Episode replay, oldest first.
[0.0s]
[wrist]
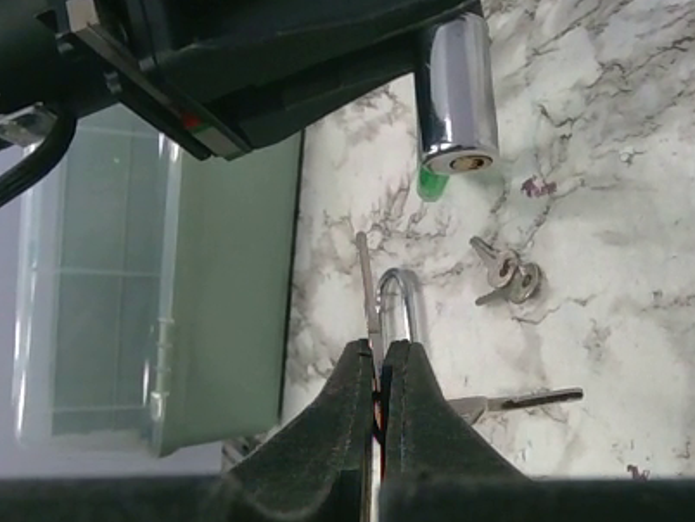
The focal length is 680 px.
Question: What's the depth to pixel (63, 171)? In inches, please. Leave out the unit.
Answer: 21.4

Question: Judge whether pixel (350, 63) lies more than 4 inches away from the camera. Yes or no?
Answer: Yes.

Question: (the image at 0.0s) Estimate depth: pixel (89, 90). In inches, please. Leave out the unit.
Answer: 8.3

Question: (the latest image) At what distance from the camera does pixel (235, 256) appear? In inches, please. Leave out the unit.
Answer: 23.2

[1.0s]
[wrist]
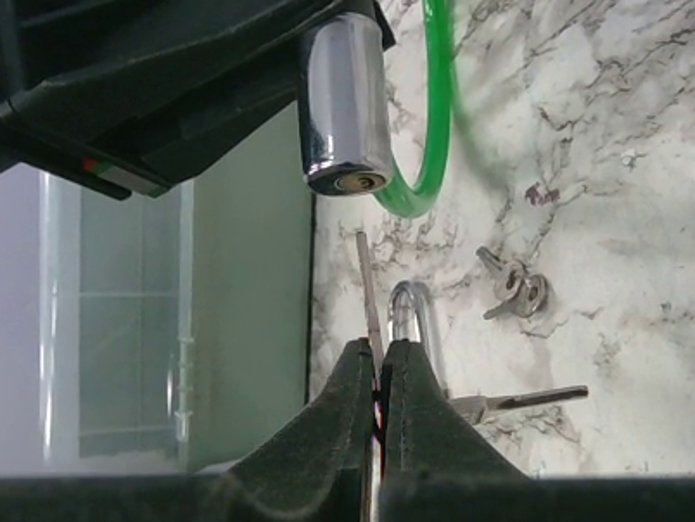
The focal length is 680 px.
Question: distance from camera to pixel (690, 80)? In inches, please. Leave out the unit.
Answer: 8.3

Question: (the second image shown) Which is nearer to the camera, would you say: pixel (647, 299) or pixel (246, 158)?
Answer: pixel (647, 299)

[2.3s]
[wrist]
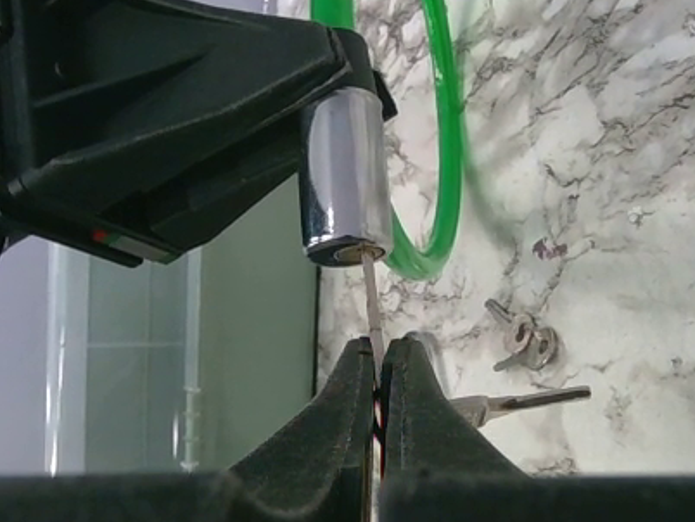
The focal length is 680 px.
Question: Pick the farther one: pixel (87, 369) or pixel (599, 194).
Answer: pixel (87, 369)

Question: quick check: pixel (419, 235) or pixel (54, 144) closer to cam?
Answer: pixel (54, 144)

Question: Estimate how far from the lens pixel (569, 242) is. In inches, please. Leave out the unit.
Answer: 11.1

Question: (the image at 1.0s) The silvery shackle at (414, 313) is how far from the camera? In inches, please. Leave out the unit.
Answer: 16.2

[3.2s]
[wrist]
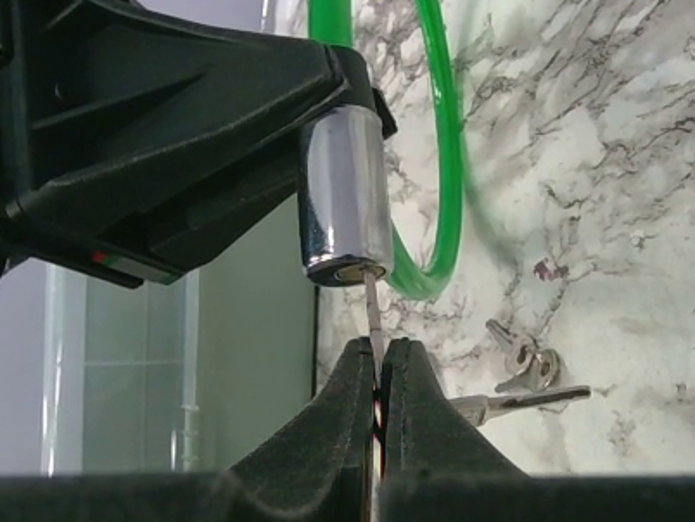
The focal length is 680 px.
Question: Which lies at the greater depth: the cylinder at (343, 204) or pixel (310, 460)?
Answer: cylinder at (343, 204)

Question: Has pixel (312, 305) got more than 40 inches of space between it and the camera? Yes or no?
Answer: No.

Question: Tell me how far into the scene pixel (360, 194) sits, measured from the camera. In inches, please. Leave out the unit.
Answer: 6.2

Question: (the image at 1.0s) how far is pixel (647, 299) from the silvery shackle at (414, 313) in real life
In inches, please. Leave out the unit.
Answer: 7.7

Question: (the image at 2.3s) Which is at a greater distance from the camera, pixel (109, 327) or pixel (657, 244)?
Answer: pixel (109, 327)

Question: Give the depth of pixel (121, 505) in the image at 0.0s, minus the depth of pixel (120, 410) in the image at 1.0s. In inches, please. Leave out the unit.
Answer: -21.0

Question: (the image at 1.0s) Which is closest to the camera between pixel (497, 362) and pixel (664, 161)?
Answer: pixel (664, 161)

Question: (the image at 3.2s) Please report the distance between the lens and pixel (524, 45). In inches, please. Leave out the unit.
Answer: 12.5

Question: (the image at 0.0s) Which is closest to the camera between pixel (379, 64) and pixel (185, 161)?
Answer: pixel (379, 64)

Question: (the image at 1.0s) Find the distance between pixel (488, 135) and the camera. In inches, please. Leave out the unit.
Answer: 13.1

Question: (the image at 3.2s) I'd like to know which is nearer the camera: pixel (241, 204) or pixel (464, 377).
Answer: pixel (241, 204)

